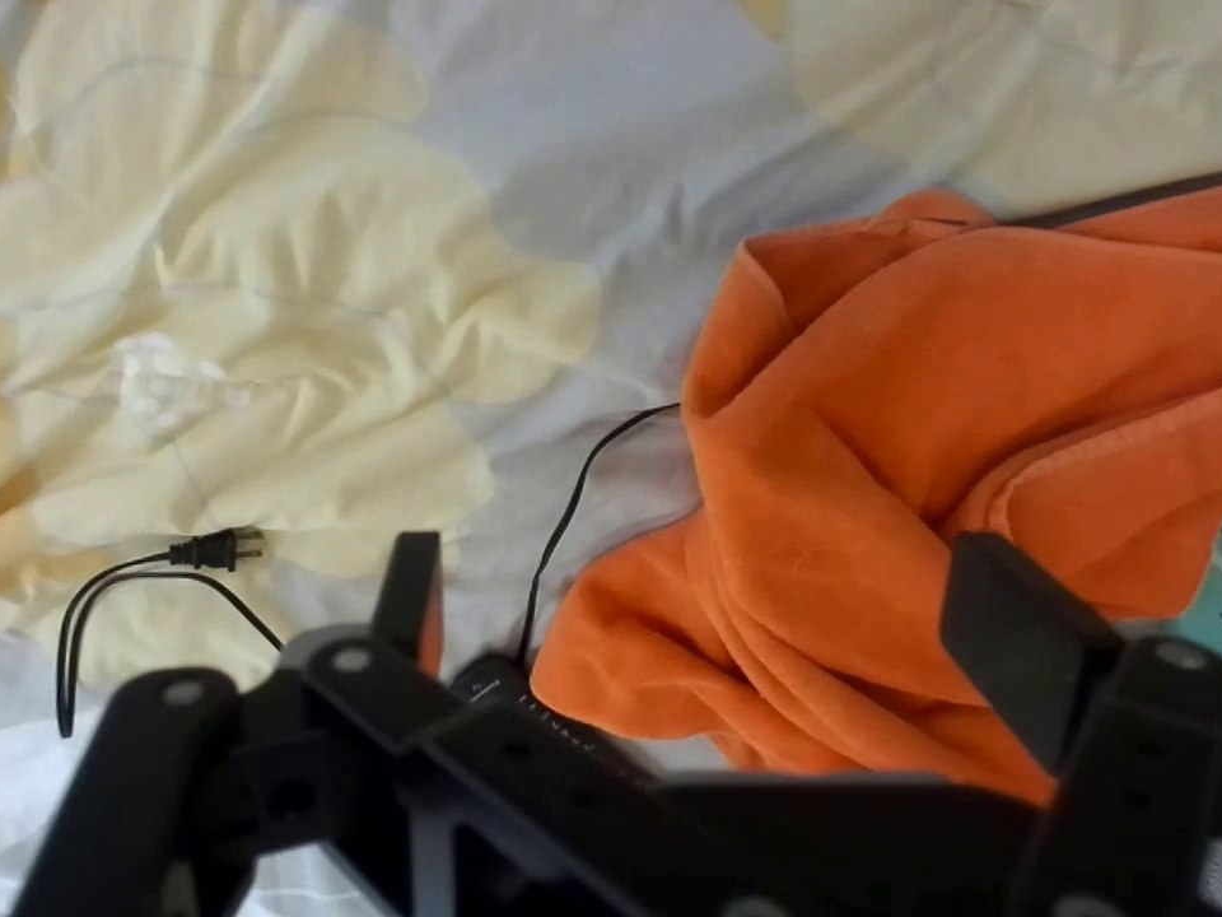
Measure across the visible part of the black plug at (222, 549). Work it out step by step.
Physical size ~ 5.2 cm
Edge pixels: (169, 557), (261, 545)
Size in the image = sqrt((261 - 169)**2 + (557 - 545)**2) = 93 px
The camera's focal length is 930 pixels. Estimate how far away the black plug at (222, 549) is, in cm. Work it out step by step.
Depth = focal length * physical size / size in the image = 930 * 5.2 / 93 = 52.0 cm
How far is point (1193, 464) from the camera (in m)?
0.493
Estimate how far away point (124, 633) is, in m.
0.565
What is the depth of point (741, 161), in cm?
45.6
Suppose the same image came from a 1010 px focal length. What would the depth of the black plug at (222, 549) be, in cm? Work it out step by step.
Depth = focal length * physical size / size in the image = 1010 * 5.2 / 93 = 56.5 cm
